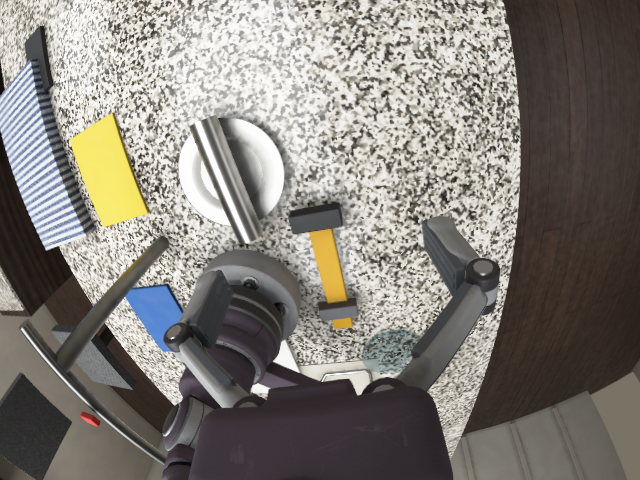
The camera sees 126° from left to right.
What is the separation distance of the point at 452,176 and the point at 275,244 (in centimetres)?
26.6

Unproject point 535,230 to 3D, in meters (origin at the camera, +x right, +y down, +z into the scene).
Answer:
(1.162, -0.051, 1.274)

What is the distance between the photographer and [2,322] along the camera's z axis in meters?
1.390

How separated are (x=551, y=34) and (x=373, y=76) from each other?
134.0 centimetres

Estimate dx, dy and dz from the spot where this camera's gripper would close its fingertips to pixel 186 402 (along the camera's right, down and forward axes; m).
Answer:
(-0.139, 0.160, 0.119)

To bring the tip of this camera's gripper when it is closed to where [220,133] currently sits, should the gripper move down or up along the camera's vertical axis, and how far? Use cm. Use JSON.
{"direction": "up", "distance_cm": 13.1}

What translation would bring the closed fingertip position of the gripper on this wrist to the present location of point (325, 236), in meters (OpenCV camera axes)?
(0.007, -0.013, 0.264)

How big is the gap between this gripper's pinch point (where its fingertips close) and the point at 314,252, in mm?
278

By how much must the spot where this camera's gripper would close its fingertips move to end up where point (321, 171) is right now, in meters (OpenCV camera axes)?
(0.002, -0.096, 0.235)

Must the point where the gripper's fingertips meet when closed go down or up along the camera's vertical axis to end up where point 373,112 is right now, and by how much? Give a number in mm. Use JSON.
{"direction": "up", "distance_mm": 162}

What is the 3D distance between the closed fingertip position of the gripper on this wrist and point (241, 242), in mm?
253

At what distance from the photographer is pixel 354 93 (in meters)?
0.314

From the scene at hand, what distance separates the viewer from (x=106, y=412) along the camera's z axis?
233 millimetres

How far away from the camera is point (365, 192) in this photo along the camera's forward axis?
37.5cm

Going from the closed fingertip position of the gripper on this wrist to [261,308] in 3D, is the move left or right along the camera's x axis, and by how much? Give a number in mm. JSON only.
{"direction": "left", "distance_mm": 76}

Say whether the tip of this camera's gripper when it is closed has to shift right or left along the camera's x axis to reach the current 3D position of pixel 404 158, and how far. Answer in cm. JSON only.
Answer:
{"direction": "right", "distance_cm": 10.6}

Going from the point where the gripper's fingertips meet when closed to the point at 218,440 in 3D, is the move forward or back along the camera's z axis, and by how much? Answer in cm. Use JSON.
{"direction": "back", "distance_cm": 8.0}

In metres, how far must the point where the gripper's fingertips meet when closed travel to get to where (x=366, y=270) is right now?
0.314

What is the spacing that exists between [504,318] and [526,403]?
165.4cm

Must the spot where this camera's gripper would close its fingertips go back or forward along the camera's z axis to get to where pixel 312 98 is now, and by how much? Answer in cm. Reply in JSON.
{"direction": "forward", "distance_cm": 19.1}
